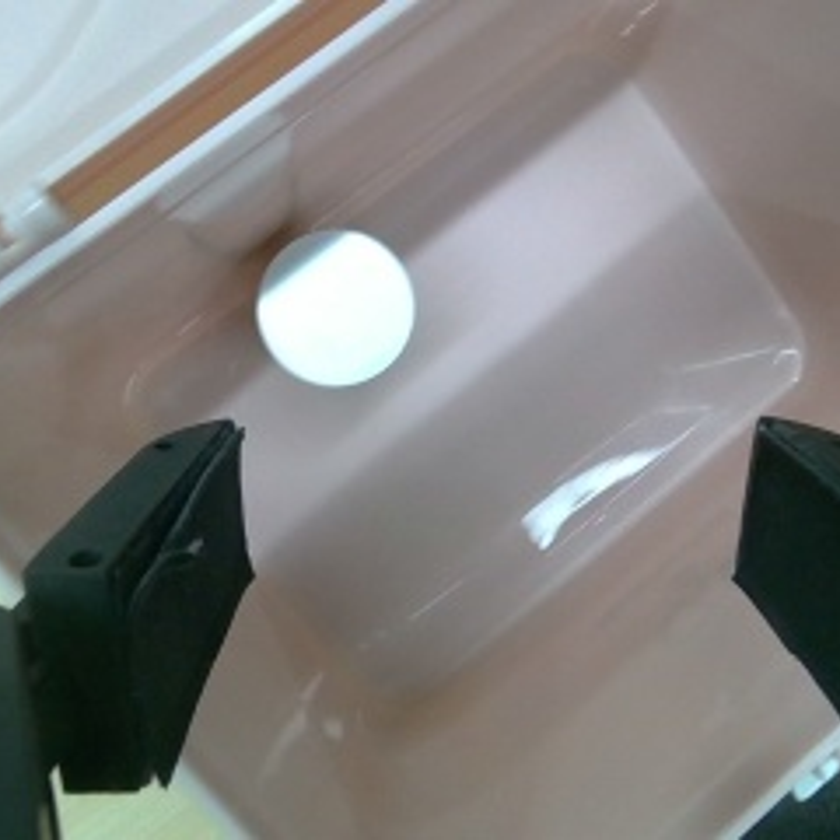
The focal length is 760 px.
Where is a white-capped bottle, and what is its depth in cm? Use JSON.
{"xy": [334, 306], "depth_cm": 19.5}
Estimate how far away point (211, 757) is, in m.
0.137
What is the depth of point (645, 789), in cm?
16.5
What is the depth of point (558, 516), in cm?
26.6
